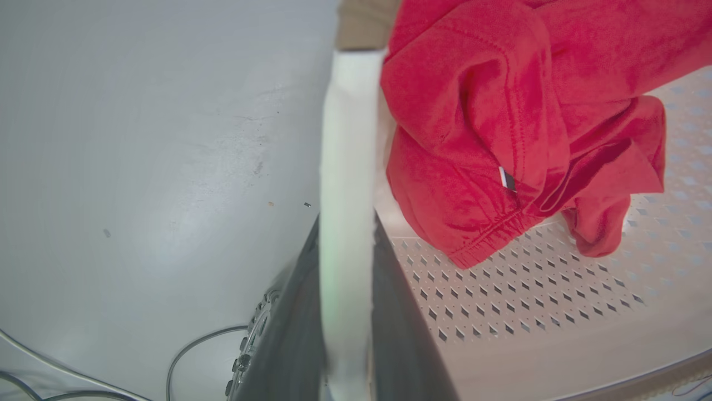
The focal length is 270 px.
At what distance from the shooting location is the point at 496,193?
212mm

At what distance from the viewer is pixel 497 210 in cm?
21.4

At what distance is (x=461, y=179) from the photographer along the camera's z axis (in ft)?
0.684

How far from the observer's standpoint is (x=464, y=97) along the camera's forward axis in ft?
0.572

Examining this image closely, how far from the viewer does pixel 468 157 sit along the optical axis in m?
0.195

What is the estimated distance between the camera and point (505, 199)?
212mm

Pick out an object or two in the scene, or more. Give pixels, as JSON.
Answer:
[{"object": "white side handle", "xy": [347, 138]}]
